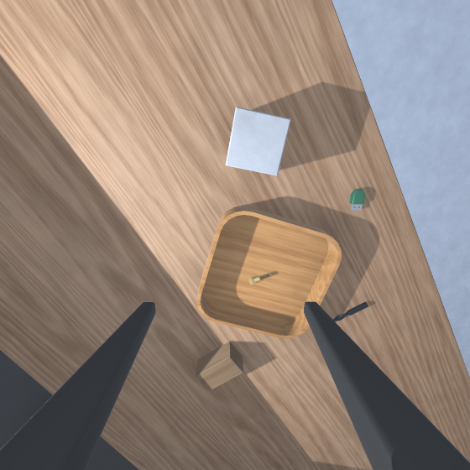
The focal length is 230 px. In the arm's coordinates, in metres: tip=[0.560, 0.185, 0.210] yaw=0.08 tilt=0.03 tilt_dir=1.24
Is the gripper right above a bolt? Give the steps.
Bolt: pixel (258, 279)
Where the gripper would land: (228, 218)
Gap right in the picture ≈ 0.043 m
Gap up in the picture ≈ -0.096 m
Picture right, in the arm's axes = (cos(yaw), sin(yaw)) = (cos(0.08), sin(0.08)) = (0.997, 0.080)
Picture up, in the arm's axes = (-sin(yaw), cos(yaw)) = (-0.080, 0.997)
Move = gap right · picture right + gap up · picture up = 0.043 · (0.997, 0.080) + (-0.096) · (-0.080, 0.997) = (0.051, -0.092) m
Goal = tip + move = (0.560, 0.185) + (0.051, -0.092) = (0.611, 0.093) m
Length of the move = √(0.051² + (-0.092)²) = 0.105 m
Lined up (within 0.02 m)? 0.105 ≥ 0.02, so no
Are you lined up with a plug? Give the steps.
Plug: pixel (357, 200)
Where the gripper would land: (228, 218)
Gap right in the picture ≈ 0.171 m
Gap up in the picture ≈ 0.020 m
Picture right, in the arm's axes = (cos(yaw), sin(yaw)) = (cos(0.08), sin(0.08)) = (0.997, 0.080)
Picture up, in the arm's axes = (-sin(yaw), cos(yaw)) = (-0.080, 0.997)
Move = gap right · picture right + gap up · picture up = 0.171 · (0.997, 0.080) + 0.020 · (-0.080, 0.997) = (0.169, 0.034) m
Goal = tip + move = (0.560, 0.185) + (0.169, 0.034) = (0.729, 0.219) m
Length of the move = √(0.169² + 0.034²) = 0.172 m
Lined up (within 0.02 m)? 0.172 ≥ 0.02, so no
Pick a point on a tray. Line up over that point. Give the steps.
Tray: pixel (261, 255)
Where the gripper would land: (228, 218)
Gap right in the picture ≈ 0.047 m
Gap up in the picture ≈ -0.062 m
Picture right, in the arm's axes = (cos(yaw), sin(yaw)) = (cos(0.08), sin(0.08)) = (0.997, 0.080)
Picture up, in the arm's axes = (-sin(yaw), cos(yaw)) = (-0.080, 0.997)
Move = gap right · picture right + gap up · picture up = 0.047 · (0.997, 0.080) + (-0.062) · (-0.080, 0.997) = (0.052, -0.058) m
Goal = tip + move = (0.560, 0.185) + (0.052, -0.058) = (0.612, 0.127) m
Length of the move = √(0.052² + (-0.058)²) = 0.078 m
Lined up to begin with (within 0.02 m)? 0.078 ≥ 0.02, so no
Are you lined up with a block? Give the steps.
Block: pixel (257, 141)
Where the gripper would land: (228, 218)
Gap right in the picture ≈ 0.029 m
Gap up in the picture ≈ 0.088 m
Picture right, in the arm's axes = (cos(yaw), sin(yaw)) = (cos(0.08), sin(0.08)) = (0.997, 0.080)
Picture up, in the arm's axes = (-sin(yaw), cos(yaw)) = (-0.080, 0.997)
Move = gap right · picture right + gap up · picture up = 0.029 · (0.997, 0.080) + 0.088 · (-0.080, 0.997) = (0.022, 0.090) m
Goal = tip + move = (0.560, 0.185) + (0.022, 0.090) = (0.582, 0.275) m
Length of the move = √(0.022² + 0.090²) = 0.093 m
Lined up (within 0.02 m)? 0.093 ≥ 0.02, so no
